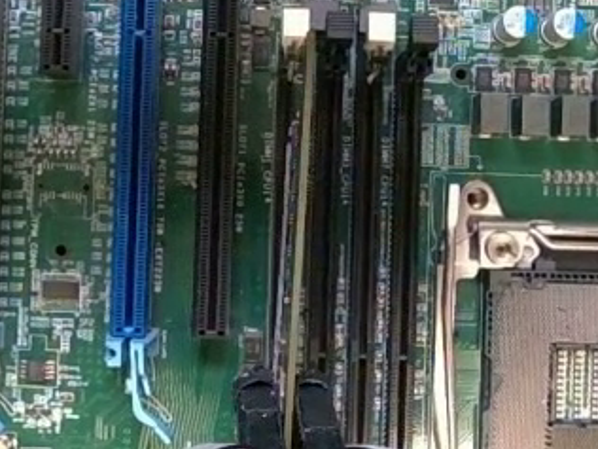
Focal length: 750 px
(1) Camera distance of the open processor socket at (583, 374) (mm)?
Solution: 200 mm
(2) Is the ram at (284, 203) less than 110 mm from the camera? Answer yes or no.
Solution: No
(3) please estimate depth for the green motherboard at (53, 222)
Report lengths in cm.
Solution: 18.8 cm
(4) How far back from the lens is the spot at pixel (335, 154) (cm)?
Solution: 19.1 cm
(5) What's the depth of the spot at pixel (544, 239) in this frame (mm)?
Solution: 197 mm
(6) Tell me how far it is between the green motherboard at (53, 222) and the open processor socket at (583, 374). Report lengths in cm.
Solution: 14.2 cm
